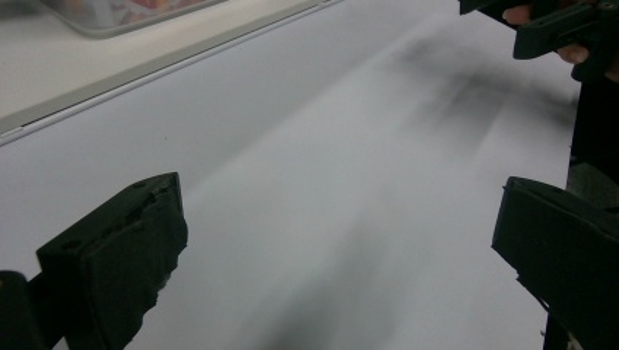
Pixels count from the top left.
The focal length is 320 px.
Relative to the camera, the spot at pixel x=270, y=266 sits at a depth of 0.156 meters.
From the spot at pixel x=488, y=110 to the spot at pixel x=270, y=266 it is 0.251 meters.
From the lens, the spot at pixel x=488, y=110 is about 0.290 meters away.
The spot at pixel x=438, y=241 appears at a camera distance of 0.188 meters.
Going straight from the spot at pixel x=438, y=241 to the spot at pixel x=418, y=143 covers 0.081 meters.
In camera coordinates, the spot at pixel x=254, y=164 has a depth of 0.192 meters.
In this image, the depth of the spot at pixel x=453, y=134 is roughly 0.255 meters.
